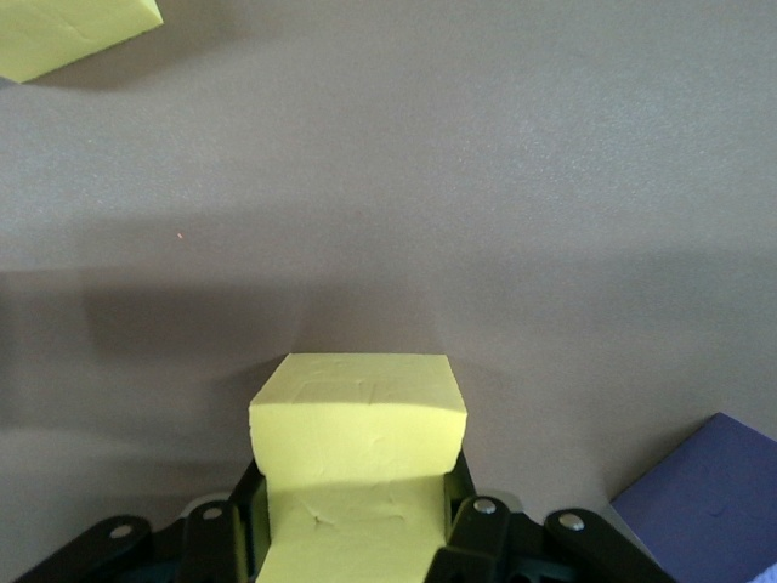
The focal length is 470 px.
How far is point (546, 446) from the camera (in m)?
0.19
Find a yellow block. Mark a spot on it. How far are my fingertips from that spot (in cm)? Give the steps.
Where the fingertips would meet: pixel (360, 464), depth ≈ 16.4 cm
Yellow block: pixel (357, 434), depth ≈ 12.5 cm
Ahead = object depth - fingertip depth = 12.5 - 16.4 = -3.9 cm
Right of the fingertips ≈ 0.2 cm
Down from the fingertips ≈ -2.2 cm
Total distance = √(ahead² + right² + down²) = √((-3.9)² + 0.2² + (-2.2)²) = 4.5 cm
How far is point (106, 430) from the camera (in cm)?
19.2
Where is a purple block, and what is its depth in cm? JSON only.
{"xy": [702, 509], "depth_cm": 16.4}
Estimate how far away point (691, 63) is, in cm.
17.4
